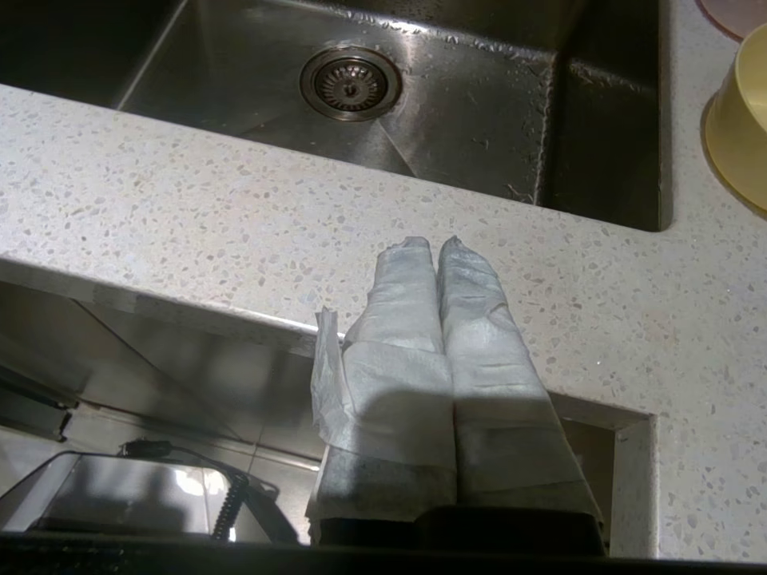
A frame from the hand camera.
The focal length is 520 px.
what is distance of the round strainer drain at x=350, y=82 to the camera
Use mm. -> The depth is 597 millimetres.
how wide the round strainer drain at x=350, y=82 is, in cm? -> 11.5 centimetres
